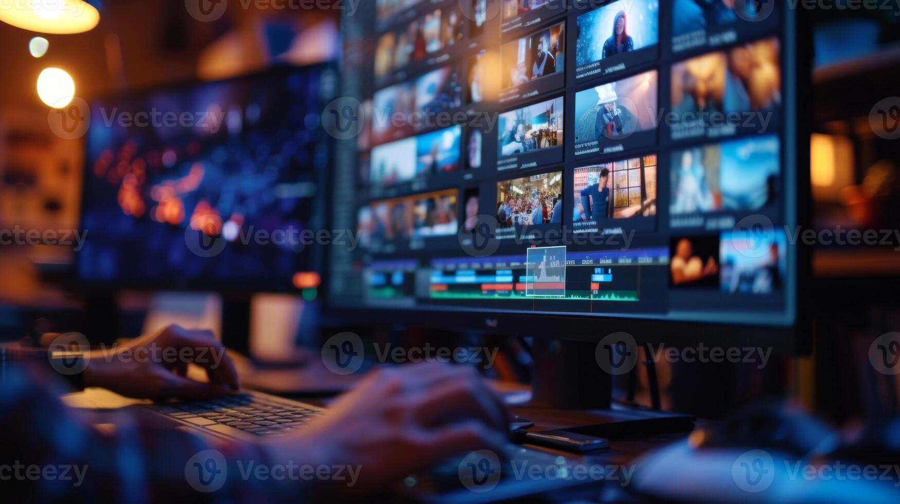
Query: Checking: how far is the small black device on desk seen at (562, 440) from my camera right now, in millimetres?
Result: About 848mm
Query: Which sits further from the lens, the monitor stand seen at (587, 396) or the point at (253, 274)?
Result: The point at (253, 274)
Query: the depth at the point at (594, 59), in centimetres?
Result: About 93.3cm
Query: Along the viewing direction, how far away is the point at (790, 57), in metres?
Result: About 0.765m
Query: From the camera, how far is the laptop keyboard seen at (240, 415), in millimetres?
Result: About 959mm
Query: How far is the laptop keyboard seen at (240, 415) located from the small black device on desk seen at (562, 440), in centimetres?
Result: About 36.0cm
